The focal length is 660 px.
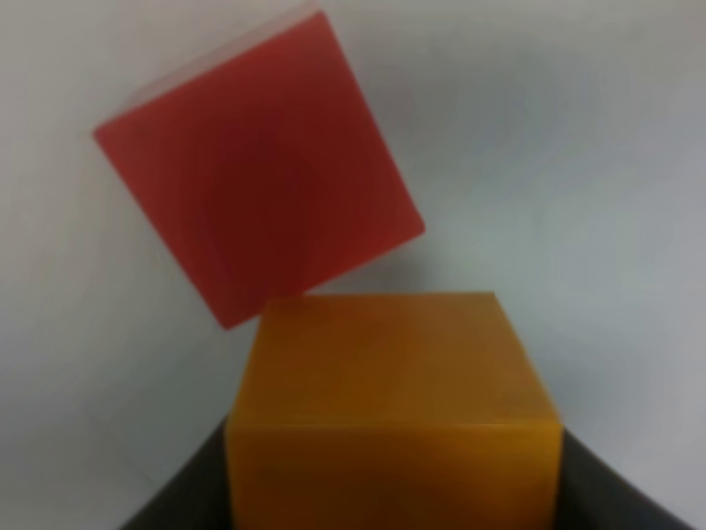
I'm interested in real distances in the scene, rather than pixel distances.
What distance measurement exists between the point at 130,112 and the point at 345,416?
5.9cm

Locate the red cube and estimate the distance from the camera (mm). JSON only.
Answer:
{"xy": [260, 177], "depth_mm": 114}

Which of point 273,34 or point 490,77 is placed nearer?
point 273,34

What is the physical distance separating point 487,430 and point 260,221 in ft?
0.174

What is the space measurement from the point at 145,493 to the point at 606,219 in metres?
0.138

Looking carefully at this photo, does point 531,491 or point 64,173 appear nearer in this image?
point 531,491

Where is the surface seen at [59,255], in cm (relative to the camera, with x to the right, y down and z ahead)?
(-6.4, -0.3, 14.8)

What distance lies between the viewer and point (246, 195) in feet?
0.378

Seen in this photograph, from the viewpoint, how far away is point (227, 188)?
11.4 cm

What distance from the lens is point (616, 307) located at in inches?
6.92

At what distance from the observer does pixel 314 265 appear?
12.2 centimetres

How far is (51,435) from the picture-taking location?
16.4cm

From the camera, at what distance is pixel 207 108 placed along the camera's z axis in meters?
0.108

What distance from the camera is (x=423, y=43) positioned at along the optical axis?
5.61 inches

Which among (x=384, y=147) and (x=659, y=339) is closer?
(x=384, y=147)

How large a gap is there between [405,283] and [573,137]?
0.052 meters

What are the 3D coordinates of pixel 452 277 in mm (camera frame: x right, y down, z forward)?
(25, 2, 165)

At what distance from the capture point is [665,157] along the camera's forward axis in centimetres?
16.1
